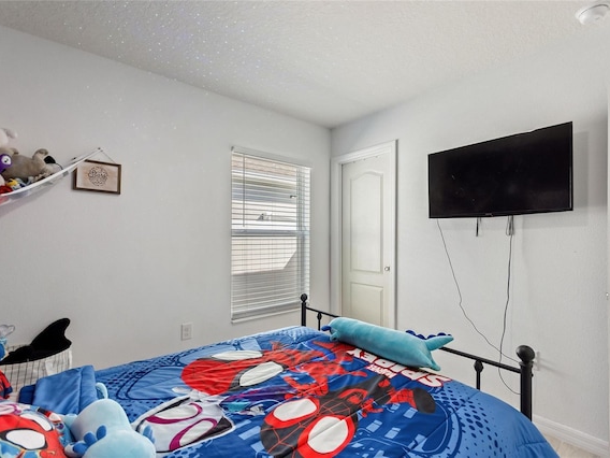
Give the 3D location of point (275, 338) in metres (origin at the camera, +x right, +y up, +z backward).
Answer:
(-0.18, -0.67, -2.08)

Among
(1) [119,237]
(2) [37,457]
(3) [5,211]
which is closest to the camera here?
(2) [37,457]

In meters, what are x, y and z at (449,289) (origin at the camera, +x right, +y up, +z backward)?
(1.14, -0.48, -2.68)

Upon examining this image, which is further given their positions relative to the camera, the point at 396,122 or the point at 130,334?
the point at 396,122

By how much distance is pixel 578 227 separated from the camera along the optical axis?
206 centimetres

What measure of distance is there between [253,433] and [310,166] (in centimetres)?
284

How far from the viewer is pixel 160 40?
2.15 meters

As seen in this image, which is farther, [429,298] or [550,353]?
[429,298]

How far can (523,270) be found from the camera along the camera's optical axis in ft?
7.51

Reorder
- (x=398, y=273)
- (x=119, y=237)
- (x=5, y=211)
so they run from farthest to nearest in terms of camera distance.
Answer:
(x=398, y=273)
(x=119, y=237)
(x=5, y=211)

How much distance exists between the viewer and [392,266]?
122 inches

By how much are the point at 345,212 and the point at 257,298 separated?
4.27 ft

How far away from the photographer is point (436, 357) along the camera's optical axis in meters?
2.83

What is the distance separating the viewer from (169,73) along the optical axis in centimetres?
258

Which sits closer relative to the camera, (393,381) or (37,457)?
(37,457)

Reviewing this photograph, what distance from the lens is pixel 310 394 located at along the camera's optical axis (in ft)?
4.45

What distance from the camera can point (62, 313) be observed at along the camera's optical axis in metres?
2.20

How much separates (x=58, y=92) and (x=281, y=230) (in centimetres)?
203

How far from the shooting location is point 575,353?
2.06 m

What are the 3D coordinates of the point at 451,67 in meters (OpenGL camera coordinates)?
(1.06, 1.16, -2.45)

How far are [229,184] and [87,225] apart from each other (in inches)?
44.2

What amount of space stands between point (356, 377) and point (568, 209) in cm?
155

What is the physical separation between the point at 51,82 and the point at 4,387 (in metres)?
1.83
